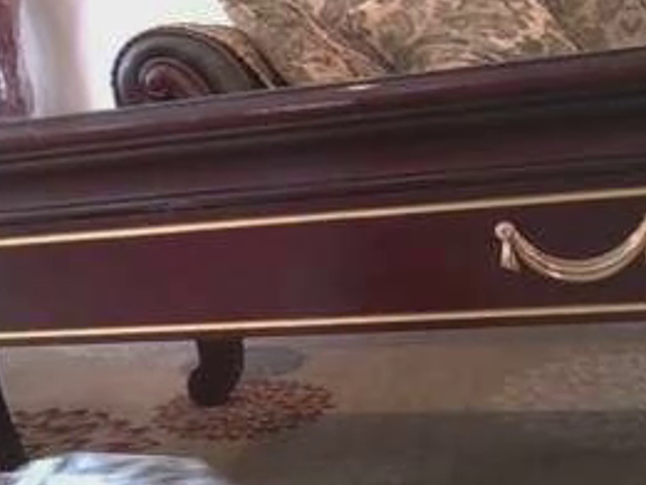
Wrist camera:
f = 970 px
Query: Can you measure pixel 399,394 to pixel 87,28?
[a] 1.0 m [b] 1.9 m
Result: b
Query: Which lies at a shorter distance from the camera: pixel 399,394 or pixel 87,16?
[a] pixel 399,394 [b] pixel 87,16
Result: a
Query: Report the depth value at pixel 95,48.
[a] 0.3 m [b] 1.4 m [c] 0.7 m [d] 3.0 m
Result: d
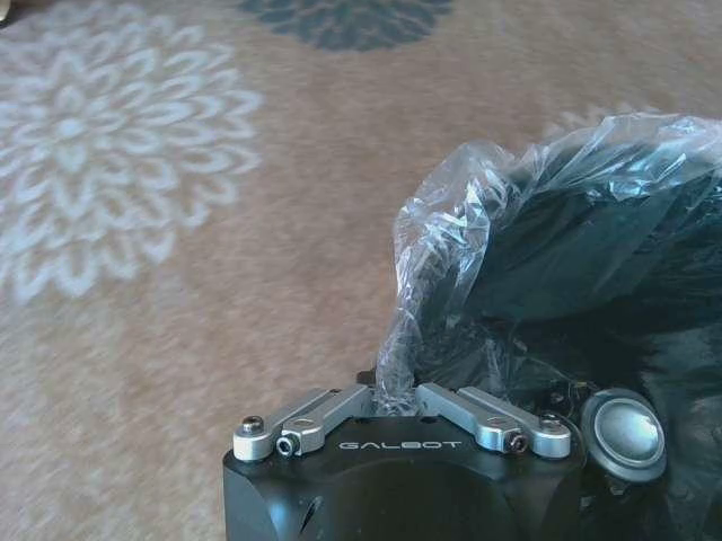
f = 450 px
Query: Can you measure pixel 363,120 to pixel 202,25?
[a] 0.4 m [b] 0.7 m [c] 0.2 m [d] 0.3 m
Result: d
Query: Which lies at a shorter distance from the camera: pixel 509,68 or pixel 197,255?
[a] pixel 197,255 [b] pixel 509,68
Result: a
Query: Report the depth value at pixel 393,184.
[a] 0.5 m [b] 1.4 m [c] 0.3 m [d] 0.9 m
Result: a
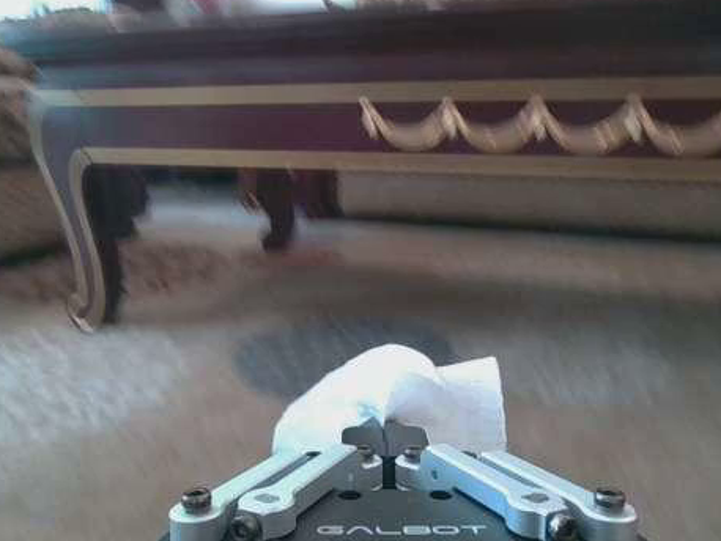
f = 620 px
Query: Can you measure pixel 701,222 to pixel 328,359?
[a] 1.2 m [b] 2.6 m
Result: a
Query: Which lies at a shorter distance from the camera: pixel 29,415 or pixel 328,359?
[a] pixel 328,359 [b] pixel 29,415
Result: b
Query: Report the depth value at pixel 213,151.
[a] 0.9 m [b] 3.3 m [c] 1.7 m
Result: a
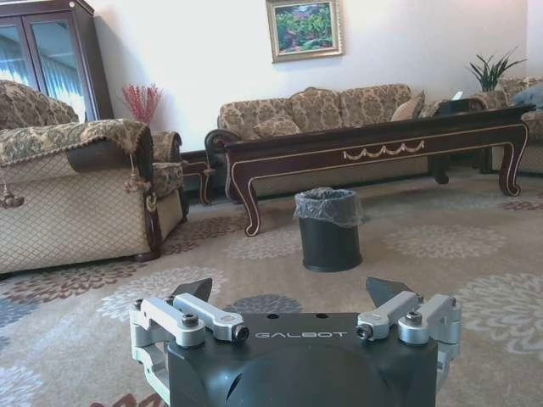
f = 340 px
Query: Can you measure pixel 440,286 to pixel 489,19?
[a] 1.3 m [b] 7.4 m [c] 4.1 m [d] 2.3 m
Result: c
Query: Which lies at a shorter distance from the camera: pixel 489,19 or pixel 372,242?
[a] pixel 489,19 [b] pixel 372,242
Result: b
Query: Report the depth value at pixel 57,60.
[a] 1.5 m [b] 2.1 m [c] 3.1 m
Result: c
